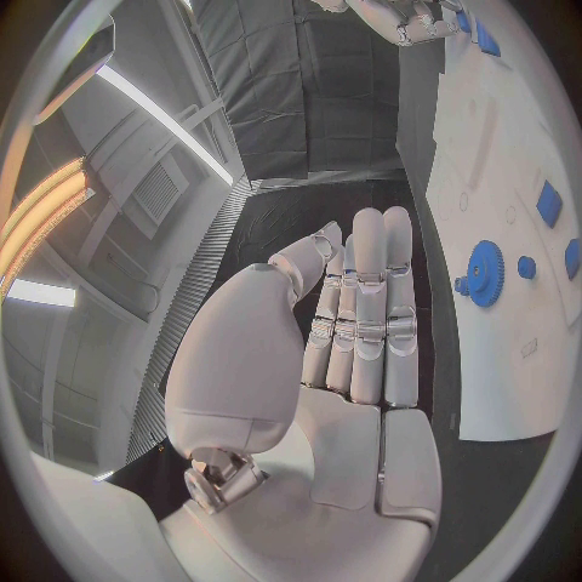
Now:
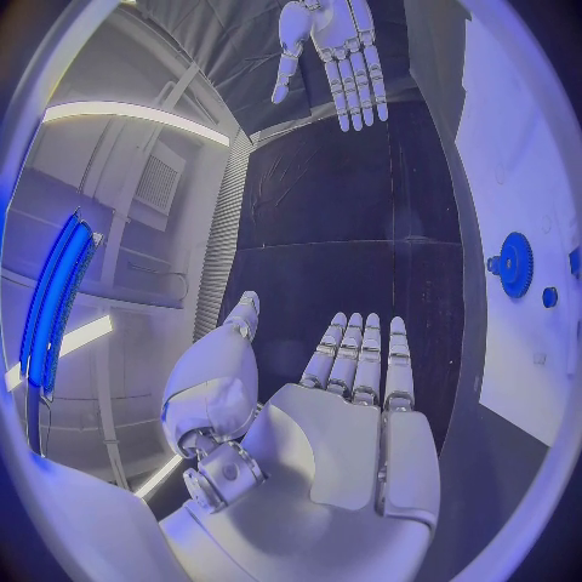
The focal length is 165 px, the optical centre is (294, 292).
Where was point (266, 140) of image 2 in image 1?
[264, 189]
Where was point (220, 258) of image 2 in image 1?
[196, 284]
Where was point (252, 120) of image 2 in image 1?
[256, 168]
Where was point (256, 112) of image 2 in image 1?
[261, 161]
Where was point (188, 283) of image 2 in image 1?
[160, 298]
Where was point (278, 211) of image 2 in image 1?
[261, 255]
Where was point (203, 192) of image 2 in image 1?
[196, 218]
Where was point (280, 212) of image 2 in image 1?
[263, 256]
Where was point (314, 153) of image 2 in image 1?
[304, 211]
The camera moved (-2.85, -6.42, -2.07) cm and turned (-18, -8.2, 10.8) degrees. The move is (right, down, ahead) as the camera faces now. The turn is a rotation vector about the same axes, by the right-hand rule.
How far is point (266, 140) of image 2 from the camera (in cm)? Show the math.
Match in image 1: (264, 189)
Lens distortion: too large to triangulate
Depth ≈ 101.0 cm
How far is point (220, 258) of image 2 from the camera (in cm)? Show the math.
Match in image 1: (196, 284)
Lens distortion: too large to triangulate
Depth ≈ 106.9 cm
